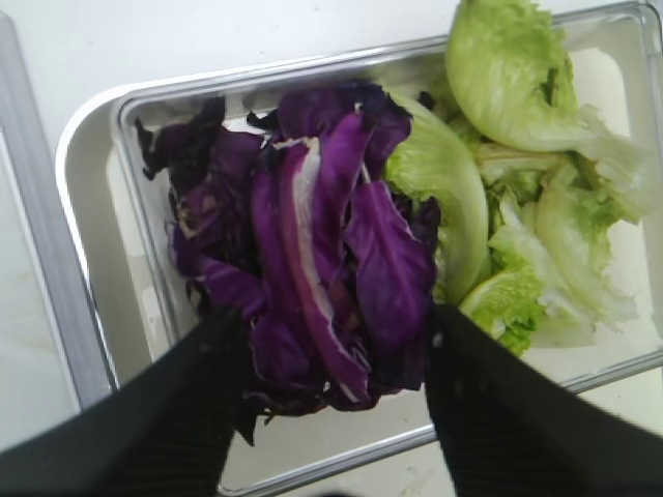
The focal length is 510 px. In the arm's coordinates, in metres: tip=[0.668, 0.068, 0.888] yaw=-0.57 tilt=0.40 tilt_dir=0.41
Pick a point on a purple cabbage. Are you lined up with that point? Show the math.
Purple cabbage: at (322, 260)
Spot straight below the gripper: (298, 299)
Offset right in the picture: about 0.010 m
Offset up in the picture: about 0.012 m
Picture right, in the arm's axes = (cos(yaw), sin(yaw)) = (cos(-0.57), sin(-0.57)) = (0.842, -0.540)
Picture up, in the arm's axes = (-sin(yaw), cos(yaw)) = (0.540, 0.842)
Move = offset right * picture right + offset up * picture up = 0.010 * (0.842, -0.540) + 0.012 * (0.540, 0.842) = (0.015, 0.005) m
Goal = tip + move = (0.668, 0.068) + (0.015, 0.005) = (0.683, 0.073) m
Length of the move = sqrt(0.015^2 + 0.005^2) = 0.016 m
Lined up (within 0.02 m)? 0.016 < 0.02, so yes
